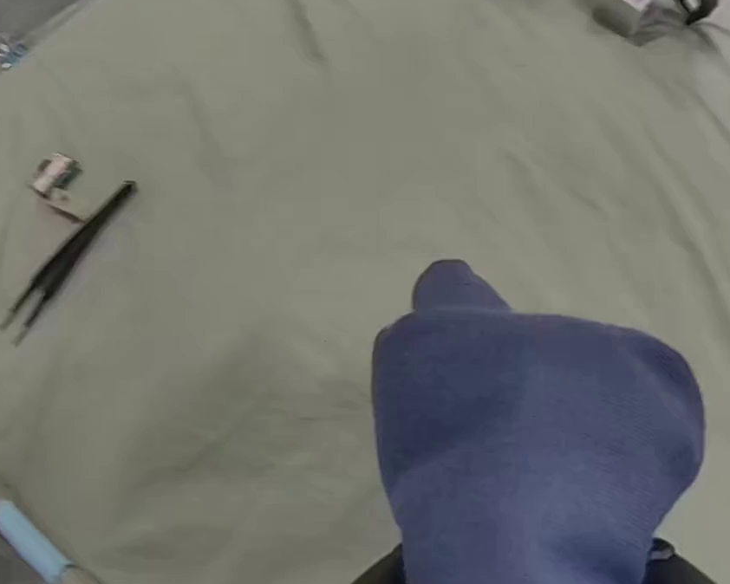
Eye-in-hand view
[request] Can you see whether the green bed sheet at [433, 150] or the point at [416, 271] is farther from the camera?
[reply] The green bed sheet at [433, 150].
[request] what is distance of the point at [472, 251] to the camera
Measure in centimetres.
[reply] ~28.3 cm.
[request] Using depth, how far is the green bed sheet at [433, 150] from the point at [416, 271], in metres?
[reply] ~0.096 m.
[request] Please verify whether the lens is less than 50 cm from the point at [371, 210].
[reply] Yes.
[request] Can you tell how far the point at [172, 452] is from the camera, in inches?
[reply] ~8.9 in.
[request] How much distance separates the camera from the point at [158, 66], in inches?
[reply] ~13.9 in.
